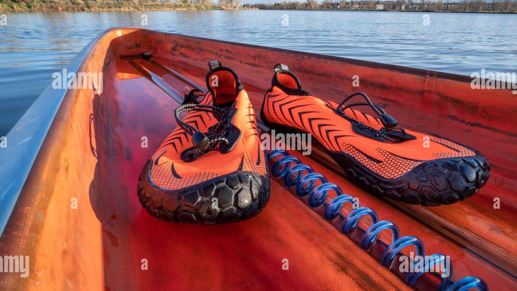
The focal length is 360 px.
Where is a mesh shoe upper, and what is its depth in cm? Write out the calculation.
Position in the image: (344, 133)
Opposite edges: (266, 98), (473, 155)
Span in the image = sqrt((473 - 266)^2 + (155 - 98)^2) = 215 px
Physical span ≈ 25.2 cm
Depth = focal length * physical span / span in the image = 360 * 25.2 / 215 = 42.2 cm
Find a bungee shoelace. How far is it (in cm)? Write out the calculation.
Position in the image: (377, 112)
Opposite edges: (341, 100), (402, 139)
Span in the image = sqrt((402 - 341)^2 + (139 - 100)^2) = 72 px
Physical span ≈ 8.0 cm
Depth = focal length * physical span / span in the image = 360 * 8.0 / 72 = 40.0 cm
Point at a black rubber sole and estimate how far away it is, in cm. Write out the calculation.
Position in the image: (418, 179)
Opposite edges: (262, 120), (482, 186)
Span in the image = sqrt((482 - 262)^2 + (186 - 120)^2) = 230 px
Physical span ≈ 21.9 cm
Depth = focal length * physical span / span in the image = 360 * 21.9 / 230 = 34.3 cm
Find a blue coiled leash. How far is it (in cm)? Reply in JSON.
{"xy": [391, 250], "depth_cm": 29.0}
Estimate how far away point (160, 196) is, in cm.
30.0
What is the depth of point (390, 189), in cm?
36.5
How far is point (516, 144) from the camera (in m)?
0.44
